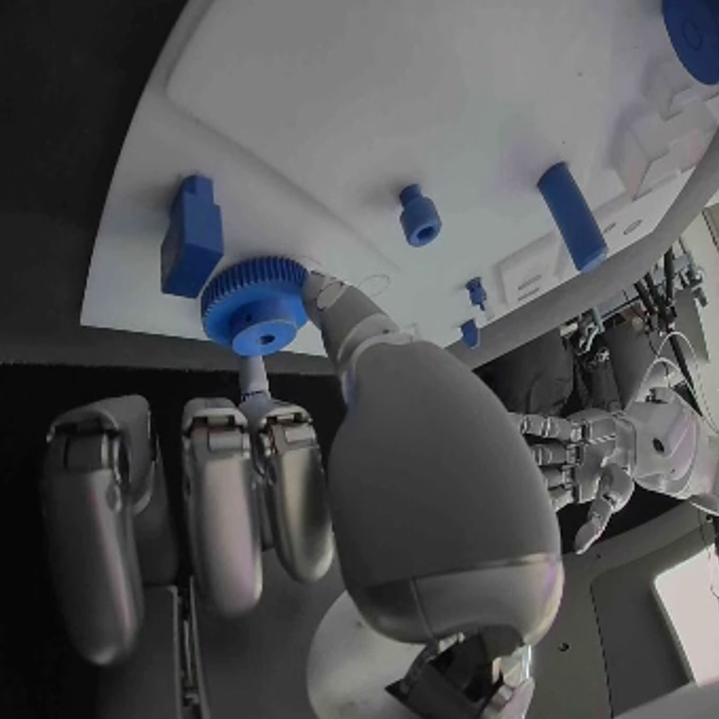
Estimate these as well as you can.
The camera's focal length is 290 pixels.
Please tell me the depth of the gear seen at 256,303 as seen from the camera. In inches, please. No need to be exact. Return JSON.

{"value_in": 5}

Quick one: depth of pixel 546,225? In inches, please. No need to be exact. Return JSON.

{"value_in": 6}

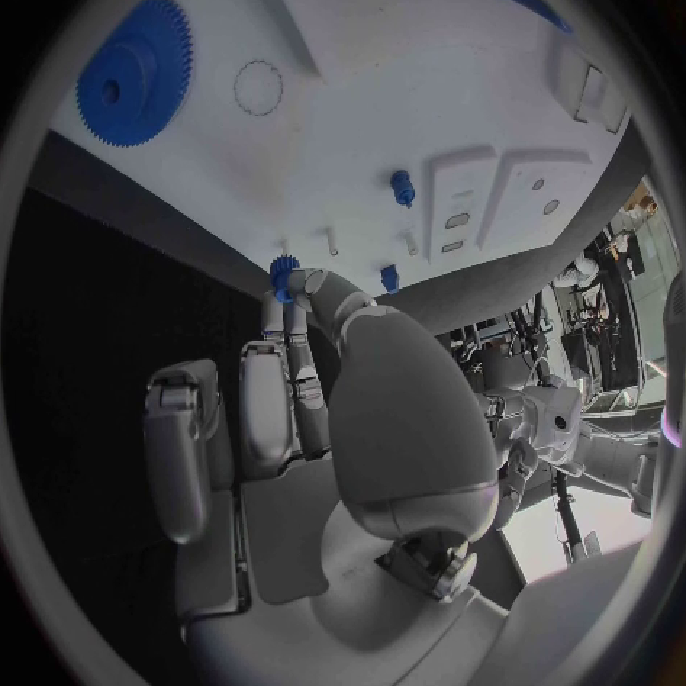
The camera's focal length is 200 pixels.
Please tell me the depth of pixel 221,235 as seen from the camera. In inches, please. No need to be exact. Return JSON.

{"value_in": 5}

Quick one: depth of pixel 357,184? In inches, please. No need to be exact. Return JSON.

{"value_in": 5}

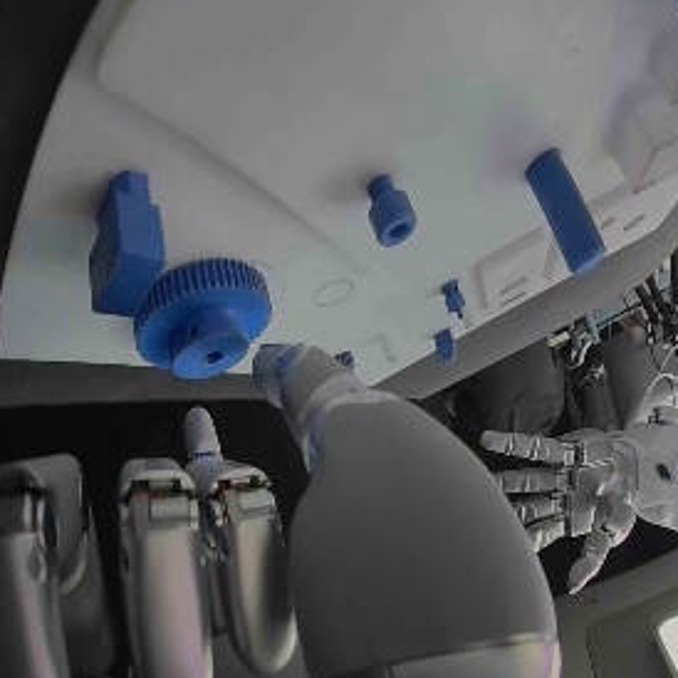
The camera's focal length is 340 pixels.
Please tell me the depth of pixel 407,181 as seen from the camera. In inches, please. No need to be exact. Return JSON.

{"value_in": 4}

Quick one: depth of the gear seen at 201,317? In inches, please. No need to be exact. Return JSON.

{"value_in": 5}

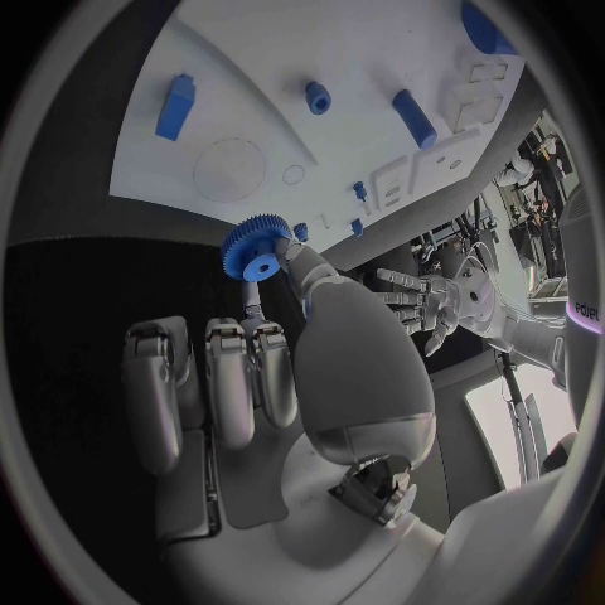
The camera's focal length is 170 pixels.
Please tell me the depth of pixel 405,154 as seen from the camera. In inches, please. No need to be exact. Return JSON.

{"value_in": 5}

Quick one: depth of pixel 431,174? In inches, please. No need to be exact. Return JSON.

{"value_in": 7}

